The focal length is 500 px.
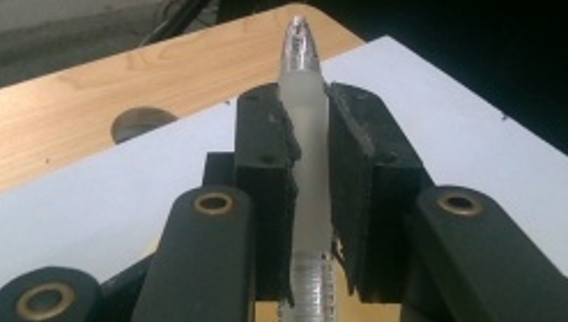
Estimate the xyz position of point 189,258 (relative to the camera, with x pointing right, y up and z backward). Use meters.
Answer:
(-0.012, -0.012, -0.062)

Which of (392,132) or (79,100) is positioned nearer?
(392,132)

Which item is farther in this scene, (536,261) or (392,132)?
(392,132)

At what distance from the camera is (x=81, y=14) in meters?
1.512

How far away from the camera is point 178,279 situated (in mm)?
58

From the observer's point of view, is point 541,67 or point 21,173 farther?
point 541,67

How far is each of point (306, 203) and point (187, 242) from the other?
3.5 centimetres

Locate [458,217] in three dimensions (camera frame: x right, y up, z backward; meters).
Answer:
(0.024, -0.008, -0.072)

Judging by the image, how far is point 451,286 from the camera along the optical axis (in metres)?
0.064

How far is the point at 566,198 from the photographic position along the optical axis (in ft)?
1.222

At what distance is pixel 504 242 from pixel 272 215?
0.033m

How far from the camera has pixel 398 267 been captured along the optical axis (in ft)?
0.274

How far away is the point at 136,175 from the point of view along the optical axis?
11.07 inches

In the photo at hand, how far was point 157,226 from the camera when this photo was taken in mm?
264

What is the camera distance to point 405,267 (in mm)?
83

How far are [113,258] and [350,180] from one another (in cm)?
18.9

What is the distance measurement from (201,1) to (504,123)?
3.682ft

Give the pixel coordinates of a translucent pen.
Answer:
(302, 74)
